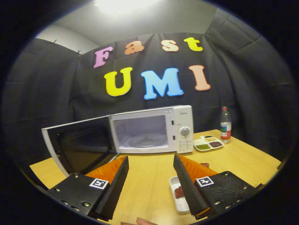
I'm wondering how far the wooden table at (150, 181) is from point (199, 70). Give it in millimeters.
1008
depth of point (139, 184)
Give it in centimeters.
23.5
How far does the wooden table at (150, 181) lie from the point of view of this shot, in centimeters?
25.0
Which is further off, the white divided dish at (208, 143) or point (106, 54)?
point (106, 54)
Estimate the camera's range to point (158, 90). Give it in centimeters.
84.7
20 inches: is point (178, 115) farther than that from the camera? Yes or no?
No
